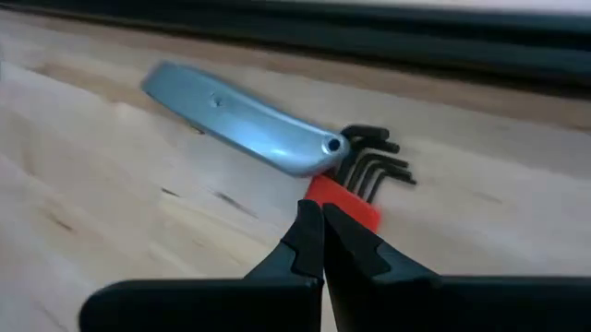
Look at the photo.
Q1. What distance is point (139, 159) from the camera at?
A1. 0.208 m

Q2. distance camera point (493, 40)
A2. 0.107 m

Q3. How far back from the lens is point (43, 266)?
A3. 0.241 m

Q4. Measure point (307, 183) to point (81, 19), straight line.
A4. 0.268 m

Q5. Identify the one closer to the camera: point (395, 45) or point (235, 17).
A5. point (395, 45)

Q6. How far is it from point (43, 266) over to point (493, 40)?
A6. 0.332 m

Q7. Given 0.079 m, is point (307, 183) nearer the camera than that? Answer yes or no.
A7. no

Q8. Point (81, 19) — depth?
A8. 0.265 m

